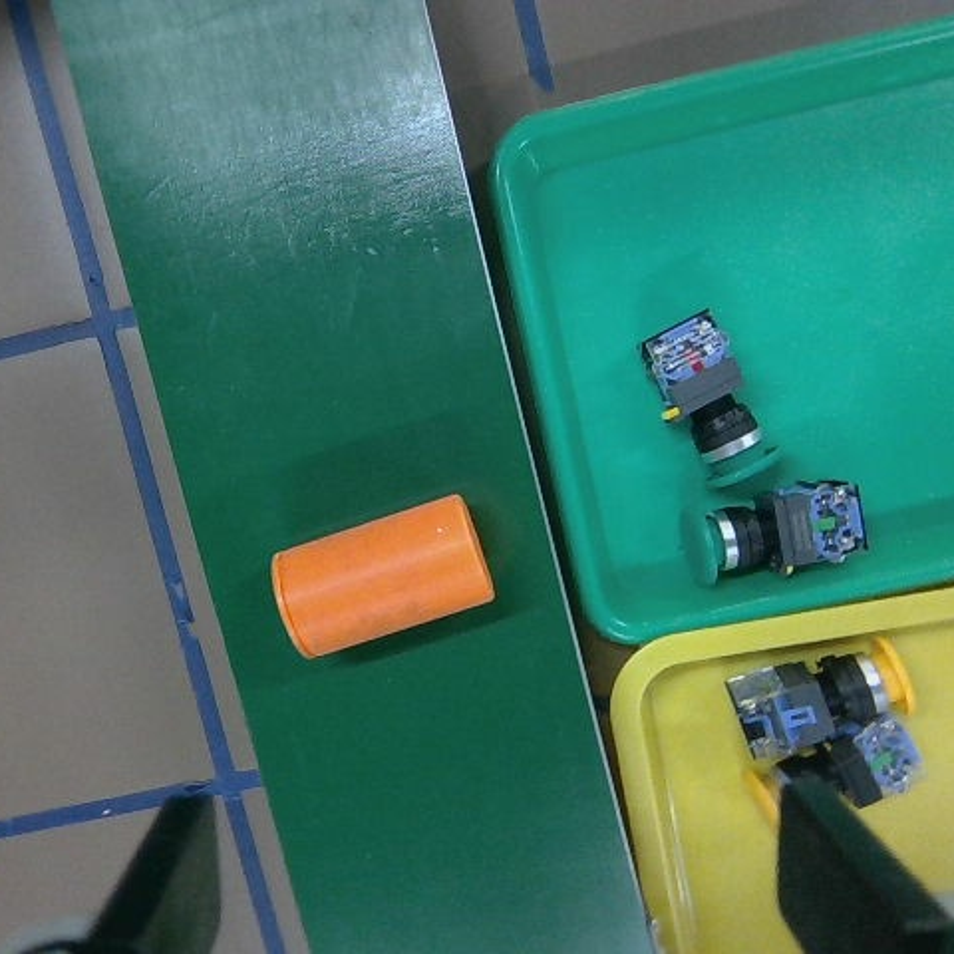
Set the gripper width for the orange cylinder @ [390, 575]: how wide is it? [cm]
Approx. 4 cm.
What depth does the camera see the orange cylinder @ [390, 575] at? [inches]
Approx. 14 in.
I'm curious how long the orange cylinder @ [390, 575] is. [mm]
Approx. 83 mm.
